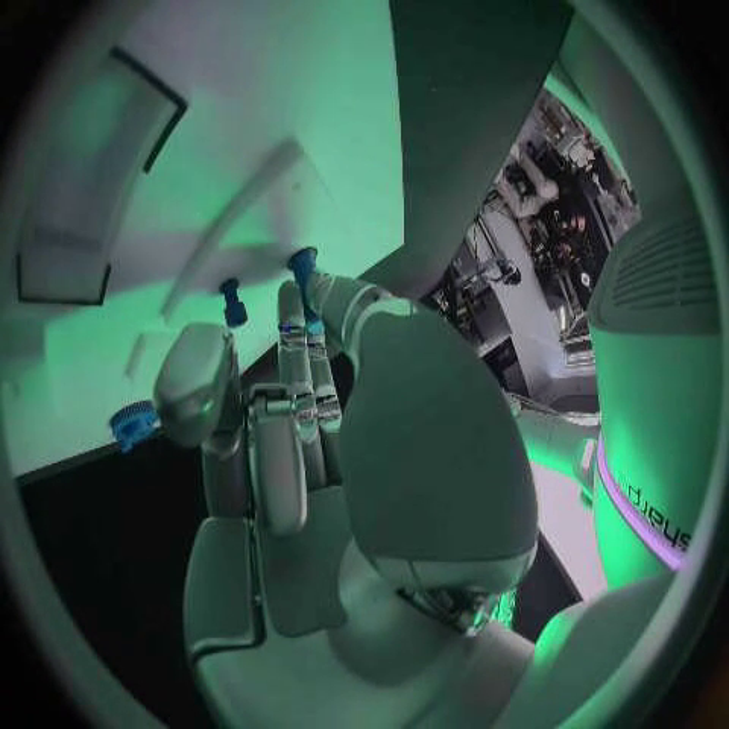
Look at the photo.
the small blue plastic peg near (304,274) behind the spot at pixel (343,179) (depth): 2.1 cm.
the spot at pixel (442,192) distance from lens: 16.3 cm.
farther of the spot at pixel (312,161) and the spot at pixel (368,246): The spot at pixel (368,246).
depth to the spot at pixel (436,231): 24.3 cm.
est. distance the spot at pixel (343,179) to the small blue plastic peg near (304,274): 5.1 cm.
